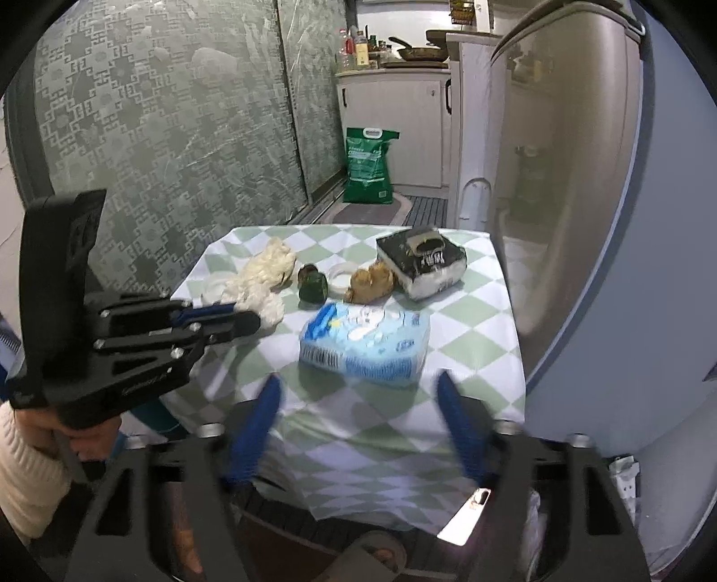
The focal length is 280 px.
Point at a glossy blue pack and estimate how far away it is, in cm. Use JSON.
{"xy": [364, 340], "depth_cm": 15.8}
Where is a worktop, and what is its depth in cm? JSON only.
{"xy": [470, 323], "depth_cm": 18.2}
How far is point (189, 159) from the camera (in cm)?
53.3
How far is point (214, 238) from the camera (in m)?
0.69
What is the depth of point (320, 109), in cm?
111.5
